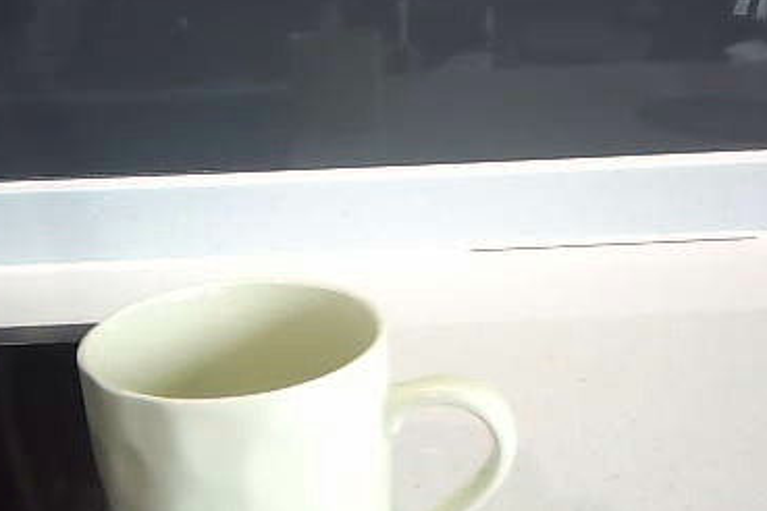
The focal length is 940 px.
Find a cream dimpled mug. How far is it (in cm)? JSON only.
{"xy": [237, 470], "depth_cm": 25.8}
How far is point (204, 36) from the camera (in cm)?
59.7
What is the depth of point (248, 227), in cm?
61.8
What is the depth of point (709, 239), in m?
0.632
